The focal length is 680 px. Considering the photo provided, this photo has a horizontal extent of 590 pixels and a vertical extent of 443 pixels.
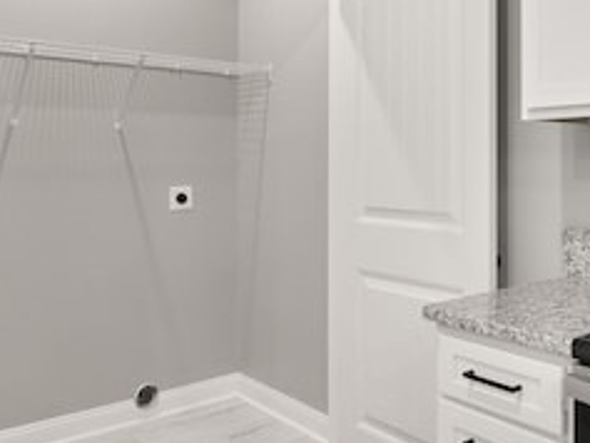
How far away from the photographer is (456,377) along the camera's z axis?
1580mm

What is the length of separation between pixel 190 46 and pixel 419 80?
1548 mm

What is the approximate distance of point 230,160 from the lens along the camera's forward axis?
11.9 feet

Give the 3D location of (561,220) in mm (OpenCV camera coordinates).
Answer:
(835, -4, 2020)

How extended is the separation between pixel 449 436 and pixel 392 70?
1307 mm

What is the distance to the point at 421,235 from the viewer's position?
91.1 inches

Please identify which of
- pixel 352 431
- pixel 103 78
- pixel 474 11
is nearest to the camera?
pixel 474 11

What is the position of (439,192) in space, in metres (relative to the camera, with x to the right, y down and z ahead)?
(0.50, -0.10, 2.24)

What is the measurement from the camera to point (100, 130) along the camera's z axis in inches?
127

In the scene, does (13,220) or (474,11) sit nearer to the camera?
(474,11)

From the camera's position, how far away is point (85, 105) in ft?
10.4

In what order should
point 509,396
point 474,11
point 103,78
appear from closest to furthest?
1. point 509,396
2. point 474,11
3. point 103,78

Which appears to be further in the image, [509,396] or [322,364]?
[322,364]

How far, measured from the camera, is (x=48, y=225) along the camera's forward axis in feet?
10.4

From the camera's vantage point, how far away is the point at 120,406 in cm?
336

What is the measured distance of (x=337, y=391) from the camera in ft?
9.12

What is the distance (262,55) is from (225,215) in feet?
2.78

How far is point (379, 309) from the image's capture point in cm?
253

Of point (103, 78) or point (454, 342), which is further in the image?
point (103, 78)

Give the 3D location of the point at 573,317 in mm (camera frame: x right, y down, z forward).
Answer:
(635, 216, 1479)

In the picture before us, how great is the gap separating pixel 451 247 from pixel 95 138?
1805 millimetres

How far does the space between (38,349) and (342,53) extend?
6.01 ft

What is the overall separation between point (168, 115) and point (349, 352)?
1.49 meters
